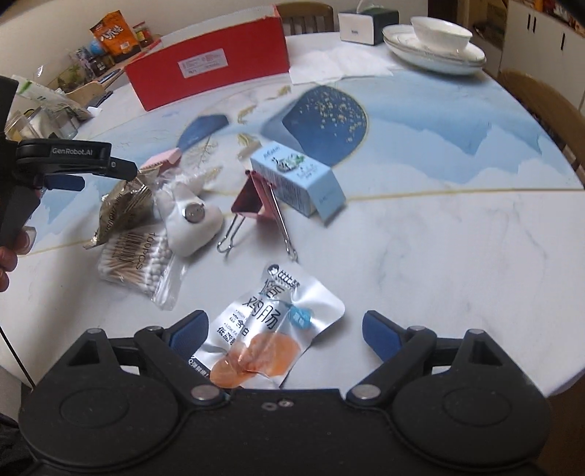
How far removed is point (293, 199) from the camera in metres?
0.22

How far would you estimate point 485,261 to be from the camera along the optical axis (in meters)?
0.18

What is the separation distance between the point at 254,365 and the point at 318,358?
0.151ft

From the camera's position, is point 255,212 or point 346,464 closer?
point 346,464

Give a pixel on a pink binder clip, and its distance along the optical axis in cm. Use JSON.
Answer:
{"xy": [256, 201], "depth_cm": 18.4}

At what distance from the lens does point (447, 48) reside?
11.81 inches

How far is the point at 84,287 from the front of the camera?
22.9cm

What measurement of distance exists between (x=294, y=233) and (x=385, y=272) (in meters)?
0.08

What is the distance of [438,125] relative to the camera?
26.9 centimetres

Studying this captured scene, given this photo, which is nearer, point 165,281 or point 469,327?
point 469,327

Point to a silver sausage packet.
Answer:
(267, 330)

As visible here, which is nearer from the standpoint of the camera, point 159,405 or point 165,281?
point 159,405

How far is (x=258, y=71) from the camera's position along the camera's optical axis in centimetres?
39.0

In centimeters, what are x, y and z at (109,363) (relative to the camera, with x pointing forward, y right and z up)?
(6.2, -5.1, -3.3)

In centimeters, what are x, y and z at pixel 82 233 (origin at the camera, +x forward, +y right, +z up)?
(27.6, -25.9, 2.2)

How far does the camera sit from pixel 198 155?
30.3 centimetres

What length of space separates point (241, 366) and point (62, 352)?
21.2cm

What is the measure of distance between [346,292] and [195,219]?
0.418 ft

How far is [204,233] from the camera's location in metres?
0.21

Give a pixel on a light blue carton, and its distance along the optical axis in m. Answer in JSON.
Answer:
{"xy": [300, 183], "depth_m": 0.201}
